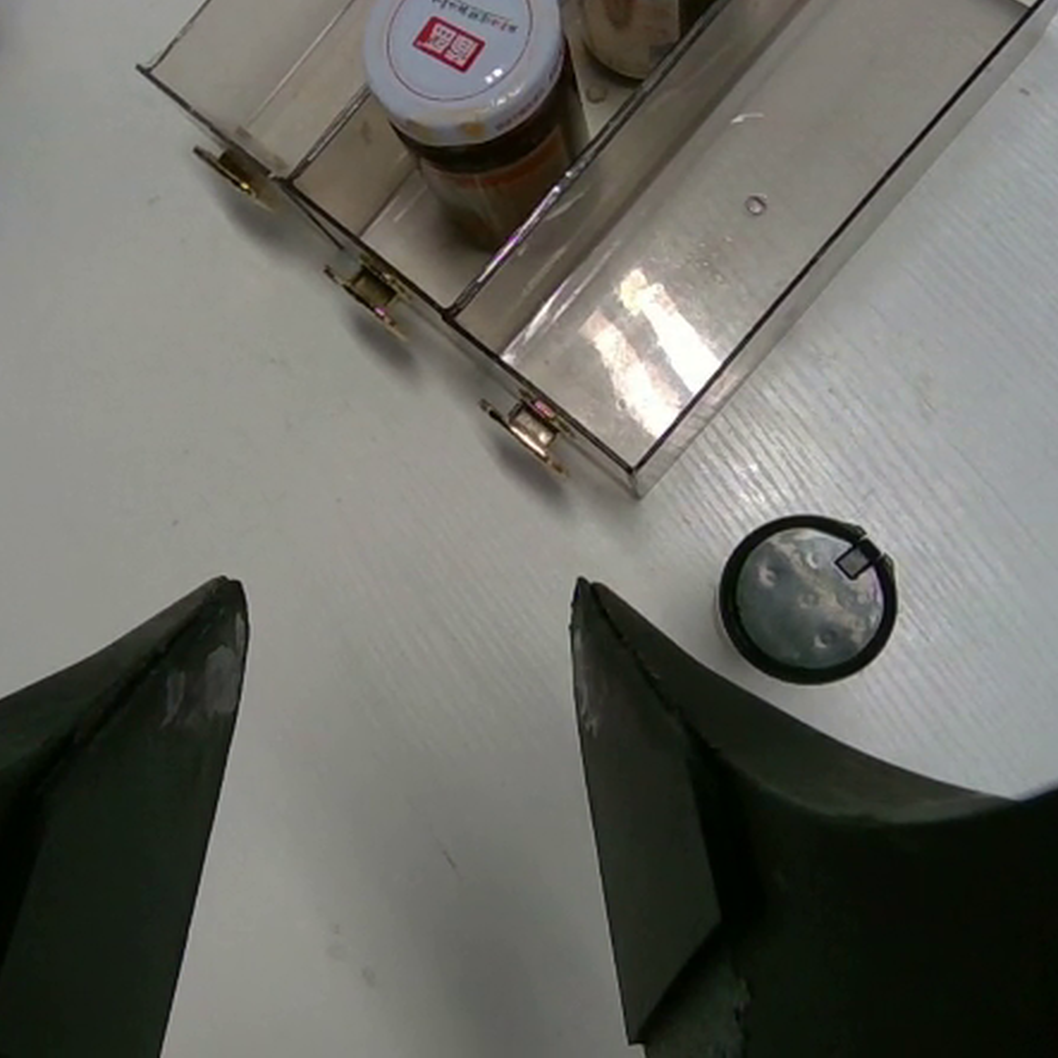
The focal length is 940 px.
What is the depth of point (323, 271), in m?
0.385
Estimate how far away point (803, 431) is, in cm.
33.1
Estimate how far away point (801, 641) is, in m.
0.223
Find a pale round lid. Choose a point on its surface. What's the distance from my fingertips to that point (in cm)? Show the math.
Where the fingertips would meet: pixel (407, 603), depth: about 14.9 cm
Pale round lid: pixel (464, 32), depth: about 27.5 cm
Forward = object depth - fingertip depth = 27.5 - 14.9 = 12.6 cm
Right of the fingertips: about 1.1 cm
Down from the fingertips: about -15.5 cm
Straight-line distance = sqrt(forward^2 + right^2 + down^2) = sqrt(12.6^2 + 1.1^2 + (-15.5)^2) = 20.0 cm
